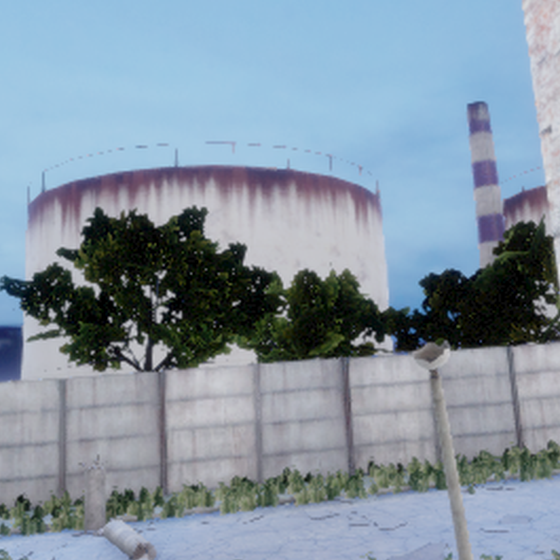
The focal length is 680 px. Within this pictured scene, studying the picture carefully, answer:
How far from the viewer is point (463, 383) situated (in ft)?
74.3

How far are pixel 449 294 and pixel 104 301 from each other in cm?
1349

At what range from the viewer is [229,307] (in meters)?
25.3

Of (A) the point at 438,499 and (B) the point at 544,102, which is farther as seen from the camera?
(A) the point at 438,499

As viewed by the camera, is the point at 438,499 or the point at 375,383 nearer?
the point at 438,499

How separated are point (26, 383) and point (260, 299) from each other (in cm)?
808

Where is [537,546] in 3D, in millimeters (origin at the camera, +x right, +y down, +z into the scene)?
(4495, 4562, 11511)

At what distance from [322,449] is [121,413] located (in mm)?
6323

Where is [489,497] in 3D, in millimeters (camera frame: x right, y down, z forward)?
(5172, 5259, 16340)

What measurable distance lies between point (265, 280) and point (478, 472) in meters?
10.7

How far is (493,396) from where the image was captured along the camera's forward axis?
22.6 meters

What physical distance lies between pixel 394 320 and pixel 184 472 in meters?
10.1

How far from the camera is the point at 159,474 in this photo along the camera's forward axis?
2181 cm

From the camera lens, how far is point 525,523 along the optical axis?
1334cm

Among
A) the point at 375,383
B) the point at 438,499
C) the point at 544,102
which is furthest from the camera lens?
the point at 375,383

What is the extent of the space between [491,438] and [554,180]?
17.4 m

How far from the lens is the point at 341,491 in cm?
1942

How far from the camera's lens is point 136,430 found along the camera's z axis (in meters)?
21.9

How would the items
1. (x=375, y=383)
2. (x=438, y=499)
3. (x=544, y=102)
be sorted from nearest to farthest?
(x=544, y=102), (x=438, y=499), (x=375, y=383)

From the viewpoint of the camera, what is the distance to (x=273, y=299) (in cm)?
2670

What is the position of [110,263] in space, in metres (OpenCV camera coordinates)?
(-5.41, -0.66, 23.37)

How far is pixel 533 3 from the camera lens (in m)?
7.03
